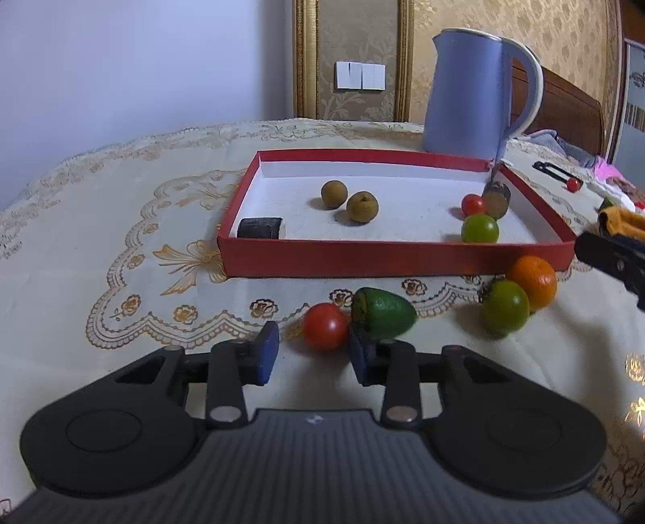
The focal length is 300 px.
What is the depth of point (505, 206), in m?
0.265
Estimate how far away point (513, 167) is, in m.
0.449
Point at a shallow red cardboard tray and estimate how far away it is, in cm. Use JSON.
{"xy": [363, 258], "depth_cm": 19.8}
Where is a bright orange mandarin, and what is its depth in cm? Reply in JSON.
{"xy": [533, 276], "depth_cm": 16.9}
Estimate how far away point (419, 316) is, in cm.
18.2
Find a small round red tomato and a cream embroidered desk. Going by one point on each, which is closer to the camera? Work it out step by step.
Small round red tomato: pixel (325, 325), depth ≈ 14.9 cm
Cream embroidered desk: pixel (121, 258), depth ≈ 22.5 cm
Comparison: 14.9 < 22.5
Answer: small round red tomato
